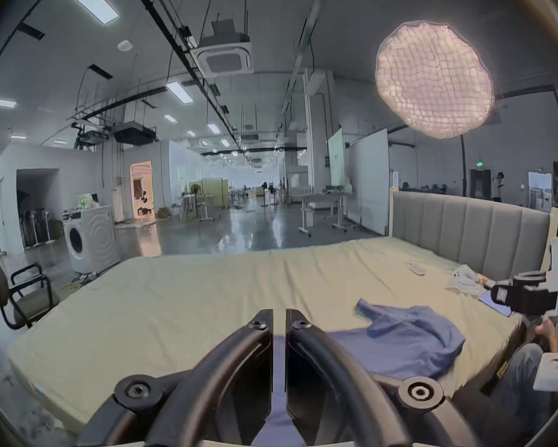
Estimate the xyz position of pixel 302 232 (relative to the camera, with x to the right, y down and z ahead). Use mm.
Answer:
(458, 171, 3732)

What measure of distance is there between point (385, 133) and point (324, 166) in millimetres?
3556

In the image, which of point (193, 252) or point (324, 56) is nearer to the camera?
point (193, 252)

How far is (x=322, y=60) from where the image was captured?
471.2 cm

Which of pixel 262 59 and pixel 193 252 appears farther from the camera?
pixel 262 59

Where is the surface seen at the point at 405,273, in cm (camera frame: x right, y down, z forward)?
(59.8, 23.3, 78.6)

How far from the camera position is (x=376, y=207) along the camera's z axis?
3181mm

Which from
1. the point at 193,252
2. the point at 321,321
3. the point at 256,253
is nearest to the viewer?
the point at 321,321

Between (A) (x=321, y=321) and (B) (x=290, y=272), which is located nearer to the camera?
(A) (x=321, y=321)

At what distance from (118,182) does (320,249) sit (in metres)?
7.90

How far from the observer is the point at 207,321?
21.86 inches

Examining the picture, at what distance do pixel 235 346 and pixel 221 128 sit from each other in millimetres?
8359

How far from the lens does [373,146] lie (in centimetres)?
304.4

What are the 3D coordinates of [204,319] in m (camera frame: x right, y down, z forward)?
(-0.243, 0.313, 0.562)

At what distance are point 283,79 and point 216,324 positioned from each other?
7617mm

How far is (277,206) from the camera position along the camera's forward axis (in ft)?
23.97

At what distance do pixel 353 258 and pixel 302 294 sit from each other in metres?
0.47

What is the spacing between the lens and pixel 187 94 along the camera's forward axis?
3.86 m

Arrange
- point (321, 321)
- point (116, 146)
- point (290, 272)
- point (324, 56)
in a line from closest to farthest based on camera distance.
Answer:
point (321, 321) → point (290, 272) → point (324, 56) → point (116, 146)

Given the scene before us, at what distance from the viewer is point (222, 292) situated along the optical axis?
74.1 centimetres

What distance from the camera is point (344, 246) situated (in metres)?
1.24

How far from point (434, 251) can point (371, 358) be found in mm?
909

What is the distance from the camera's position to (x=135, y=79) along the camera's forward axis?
3.71m
